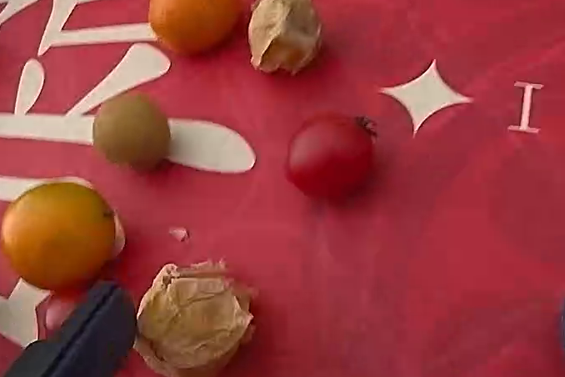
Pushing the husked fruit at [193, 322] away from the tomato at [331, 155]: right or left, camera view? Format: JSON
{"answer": "left"}
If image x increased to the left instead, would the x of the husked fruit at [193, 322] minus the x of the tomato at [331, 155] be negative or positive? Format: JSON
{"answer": "positive"}
